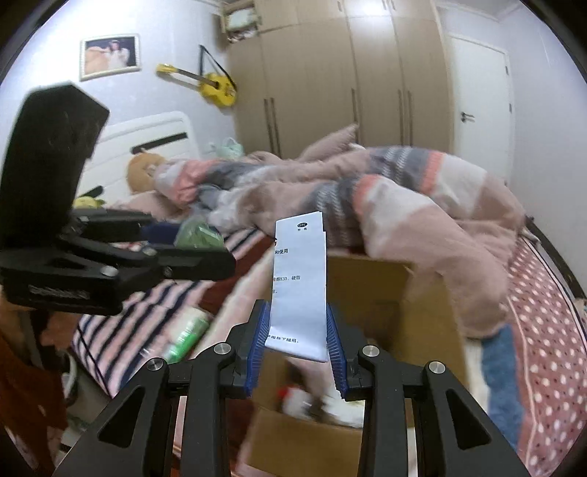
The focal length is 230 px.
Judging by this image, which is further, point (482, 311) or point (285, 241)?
point (482, 311)

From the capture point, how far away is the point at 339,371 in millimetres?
77

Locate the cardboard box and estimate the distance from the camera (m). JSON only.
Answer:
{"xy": [422, 312], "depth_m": 0.203}

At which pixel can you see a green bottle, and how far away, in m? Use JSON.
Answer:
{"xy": [187, 332], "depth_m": 0.362}

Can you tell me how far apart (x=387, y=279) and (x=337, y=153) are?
0.707m

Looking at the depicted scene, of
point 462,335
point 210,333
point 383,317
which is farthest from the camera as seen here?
point 210,333

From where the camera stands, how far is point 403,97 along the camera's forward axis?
4.712ft

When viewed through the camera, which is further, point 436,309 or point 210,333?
point 210,333

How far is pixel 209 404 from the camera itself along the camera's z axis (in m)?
0.053

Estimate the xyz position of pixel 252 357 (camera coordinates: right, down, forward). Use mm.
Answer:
(-16, 43, 83)

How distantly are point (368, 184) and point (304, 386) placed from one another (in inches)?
16.15

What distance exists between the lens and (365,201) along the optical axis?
0.460m

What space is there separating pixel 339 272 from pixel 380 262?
0.047 metres

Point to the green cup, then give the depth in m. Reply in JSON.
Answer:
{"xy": [200, 233], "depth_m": 0.150}

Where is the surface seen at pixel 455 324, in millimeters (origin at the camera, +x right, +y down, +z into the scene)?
(139, 64, 150)

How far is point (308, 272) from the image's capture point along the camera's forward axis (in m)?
0.131

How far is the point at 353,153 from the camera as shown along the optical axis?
2.125ft

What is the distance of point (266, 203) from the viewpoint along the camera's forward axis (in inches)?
28.84

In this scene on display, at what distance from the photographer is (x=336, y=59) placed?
142.9 cm

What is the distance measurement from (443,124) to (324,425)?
2192 millimetres
